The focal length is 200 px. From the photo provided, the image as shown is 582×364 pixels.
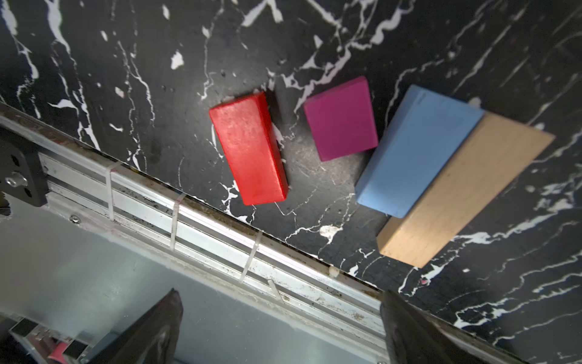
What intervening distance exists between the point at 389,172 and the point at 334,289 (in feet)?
0.428

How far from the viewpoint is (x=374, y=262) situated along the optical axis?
160 mm

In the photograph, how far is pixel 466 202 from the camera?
0.107m

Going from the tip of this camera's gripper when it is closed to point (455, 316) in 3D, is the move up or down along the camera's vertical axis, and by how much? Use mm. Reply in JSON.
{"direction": "down", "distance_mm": 54}

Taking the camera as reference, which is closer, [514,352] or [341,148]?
[341,148]

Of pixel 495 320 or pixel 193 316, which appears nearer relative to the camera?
pixel 495 320

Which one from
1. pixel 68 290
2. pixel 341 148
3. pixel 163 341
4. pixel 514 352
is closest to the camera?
pixel 163 341

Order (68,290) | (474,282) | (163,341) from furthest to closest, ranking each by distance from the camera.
(68,290)
(474,282)
(163,341)

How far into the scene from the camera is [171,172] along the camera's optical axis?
155mm

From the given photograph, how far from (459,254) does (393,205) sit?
0.242 ft

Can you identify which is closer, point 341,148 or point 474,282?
point 341,148

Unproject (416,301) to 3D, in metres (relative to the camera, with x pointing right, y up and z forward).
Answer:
(0.114, -0.093, 0.173)

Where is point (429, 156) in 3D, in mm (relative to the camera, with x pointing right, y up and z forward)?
(72, 13, 99)

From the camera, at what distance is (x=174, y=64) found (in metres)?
0.115

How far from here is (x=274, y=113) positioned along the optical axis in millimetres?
118

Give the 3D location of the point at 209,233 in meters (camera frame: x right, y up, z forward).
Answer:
(-0.066, -0.041, 0.184)

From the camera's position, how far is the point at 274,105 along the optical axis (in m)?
0.116

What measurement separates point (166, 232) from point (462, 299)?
262mm

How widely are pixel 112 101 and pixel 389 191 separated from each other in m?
0.182

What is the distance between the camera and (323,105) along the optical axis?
0.317 feet

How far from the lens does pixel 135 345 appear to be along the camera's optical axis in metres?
0.061

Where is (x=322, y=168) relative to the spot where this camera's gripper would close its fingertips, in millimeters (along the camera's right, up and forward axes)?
(25, 60, 34)

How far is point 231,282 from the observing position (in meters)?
0.207

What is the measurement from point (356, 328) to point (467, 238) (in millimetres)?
139

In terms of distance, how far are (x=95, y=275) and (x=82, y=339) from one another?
31.4 centimetres

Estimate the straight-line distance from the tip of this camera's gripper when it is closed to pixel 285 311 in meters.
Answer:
0.141

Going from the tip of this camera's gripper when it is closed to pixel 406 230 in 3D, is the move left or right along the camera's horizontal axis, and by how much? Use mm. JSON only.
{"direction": "right", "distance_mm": 74}
